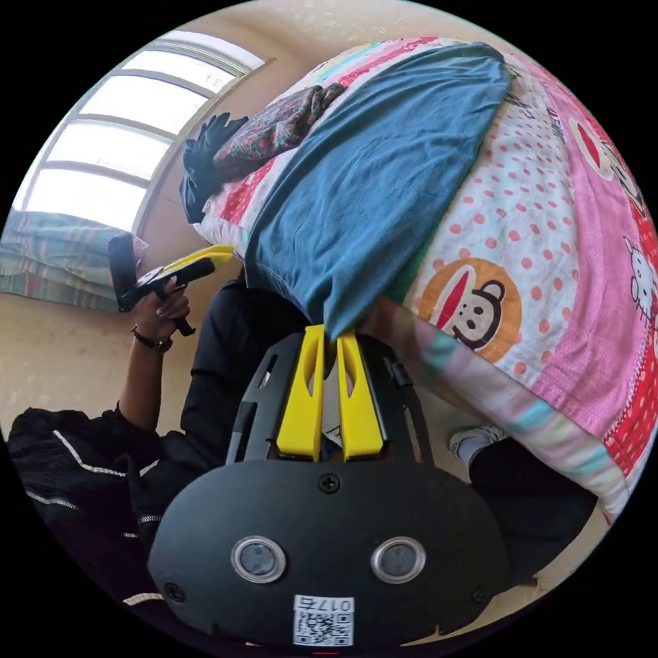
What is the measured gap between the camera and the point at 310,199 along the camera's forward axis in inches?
7.49

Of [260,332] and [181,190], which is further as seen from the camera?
[181,190]

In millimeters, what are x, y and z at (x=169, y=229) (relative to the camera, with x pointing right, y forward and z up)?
(-986, 836, 648)

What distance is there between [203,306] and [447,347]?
1603 millimetres

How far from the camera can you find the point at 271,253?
22.6cm

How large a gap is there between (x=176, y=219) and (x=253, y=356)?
1233 millimetres

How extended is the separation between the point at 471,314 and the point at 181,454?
38.2 cm

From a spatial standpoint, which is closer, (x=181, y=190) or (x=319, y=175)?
(x=319, y=175)

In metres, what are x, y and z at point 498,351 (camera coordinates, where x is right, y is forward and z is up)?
(0.110, 0.094, -0.011)

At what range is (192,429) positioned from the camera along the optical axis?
24.9cm

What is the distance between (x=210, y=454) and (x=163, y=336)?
206mm

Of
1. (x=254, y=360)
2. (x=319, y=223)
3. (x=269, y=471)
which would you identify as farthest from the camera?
(x=254, y=360)

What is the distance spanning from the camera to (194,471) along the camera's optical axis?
186 mm

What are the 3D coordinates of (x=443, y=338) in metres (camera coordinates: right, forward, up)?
(0.080, 0.121, -0.002)

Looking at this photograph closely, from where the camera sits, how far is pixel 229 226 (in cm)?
33.4

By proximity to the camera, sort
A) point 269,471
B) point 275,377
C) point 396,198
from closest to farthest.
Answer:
1. point 269,471
2. point 275,377
3. point 396,198

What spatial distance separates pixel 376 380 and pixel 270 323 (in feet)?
0.860

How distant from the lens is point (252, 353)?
29.0 centimetres

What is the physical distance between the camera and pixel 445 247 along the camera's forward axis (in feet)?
0.368

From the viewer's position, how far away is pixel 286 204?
212mm

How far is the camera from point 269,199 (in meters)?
0.221

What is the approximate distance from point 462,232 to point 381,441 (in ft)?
0.461

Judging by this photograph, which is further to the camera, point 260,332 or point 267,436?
point 260,332
